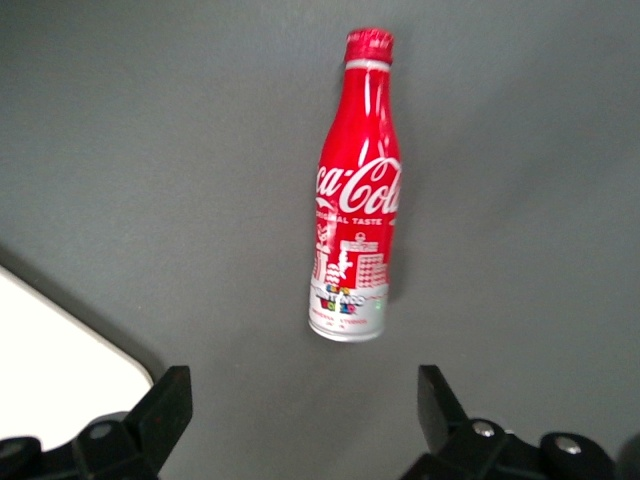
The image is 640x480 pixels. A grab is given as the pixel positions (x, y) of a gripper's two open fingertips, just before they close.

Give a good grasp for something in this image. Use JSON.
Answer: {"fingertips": [[298, 188], [409, 195]]}

